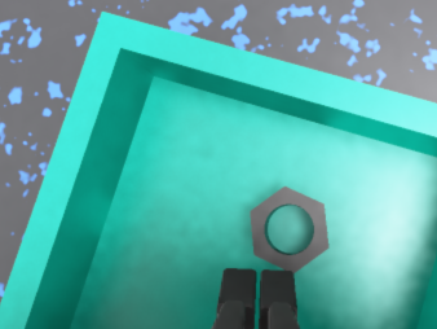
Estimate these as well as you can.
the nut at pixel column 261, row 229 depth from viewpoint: 0.173 m
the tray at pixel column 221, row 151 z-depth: 0.187 m
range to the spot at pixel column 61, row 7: 0.202 m
